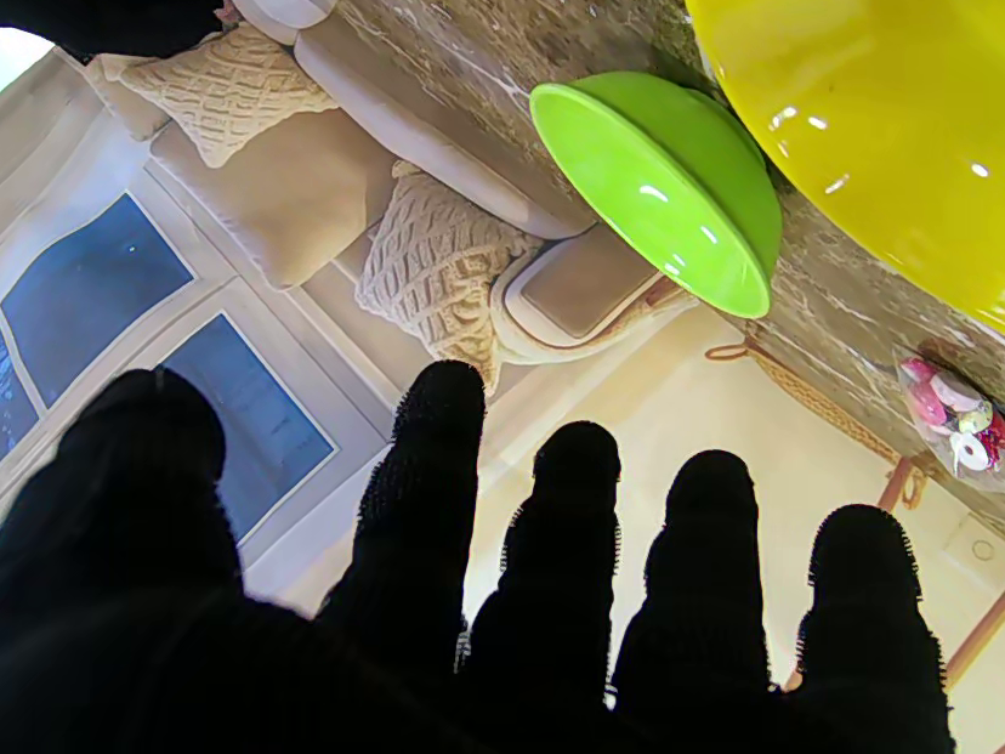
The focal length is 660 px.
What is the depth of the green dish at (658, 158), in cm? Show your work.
Actual span ≈ 10.9 cm
Edge pixels: (577, 81), (773, 268)
Span in the image = sqrt((773 - 577)^2 + (268 - 81)^2) = 271 px
Distance = focal length * actual span / span in the image = 660 * 10.9 / 271 = 26.5 cm
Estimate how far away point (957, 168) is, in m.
0.152
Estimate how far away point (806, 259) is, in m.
0.337
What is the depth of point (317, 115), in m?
0.797
